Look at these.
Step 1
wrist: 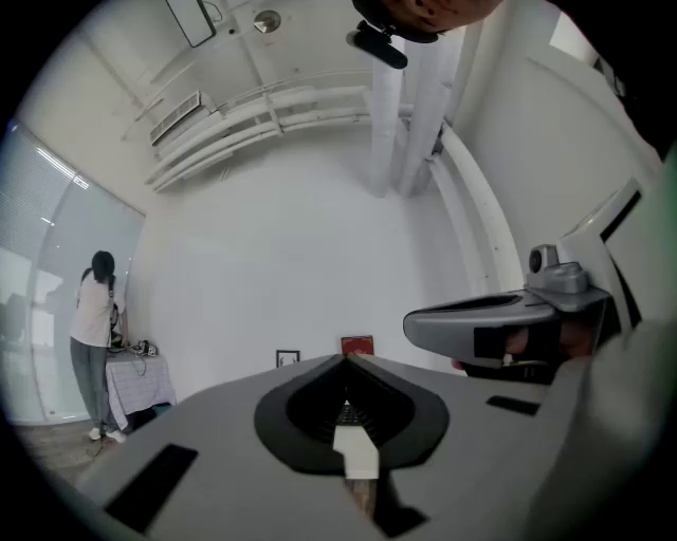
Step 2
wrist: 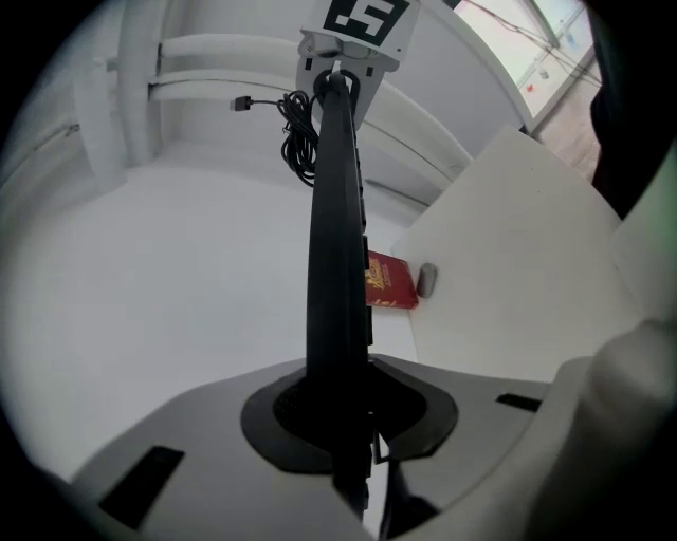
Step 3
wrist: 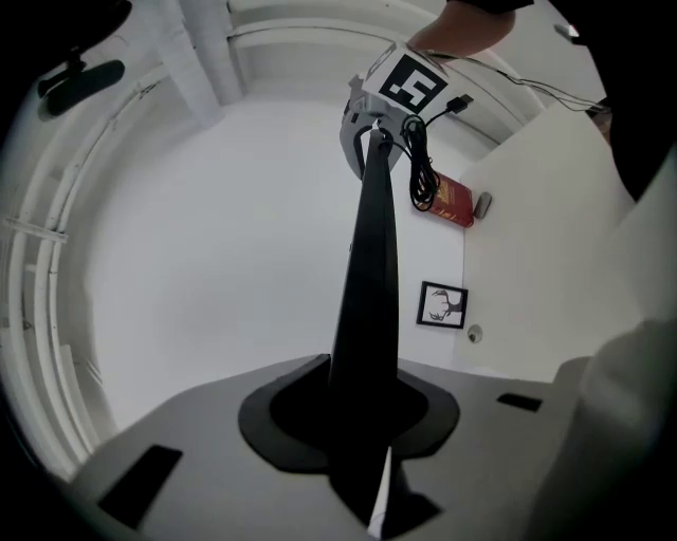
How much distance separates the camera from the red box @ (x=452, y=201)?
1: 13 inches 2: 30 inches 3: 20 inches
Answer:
3
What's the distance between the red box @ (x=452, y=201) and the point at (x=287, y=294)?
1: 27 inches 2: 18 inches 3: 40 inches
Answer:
1
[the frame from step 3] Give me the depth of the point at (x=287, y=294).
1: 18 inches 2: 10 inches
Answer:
1
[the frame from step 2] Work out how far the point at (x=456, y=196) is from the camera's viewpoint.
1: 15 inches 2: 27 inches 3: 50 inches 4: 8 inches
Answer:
1
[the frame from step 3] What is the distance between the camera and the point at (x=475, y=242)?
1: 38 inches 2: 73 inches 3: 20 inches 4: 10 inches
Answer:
3
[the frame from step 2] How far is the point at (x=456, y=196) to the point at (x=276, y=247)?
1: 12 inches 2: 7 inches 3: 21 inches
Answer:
3
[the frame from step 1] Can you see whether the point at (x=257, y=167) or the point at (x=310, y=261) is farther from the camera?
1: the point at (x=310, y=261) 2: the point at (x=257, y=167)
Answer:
2
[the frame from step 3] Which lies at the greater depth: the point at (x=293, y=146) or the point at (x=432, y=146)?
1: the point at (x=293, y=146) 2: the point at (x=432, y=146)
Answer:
2
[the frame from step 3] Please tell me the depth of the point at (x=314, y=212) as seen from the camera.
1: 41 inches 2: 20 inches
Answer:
2
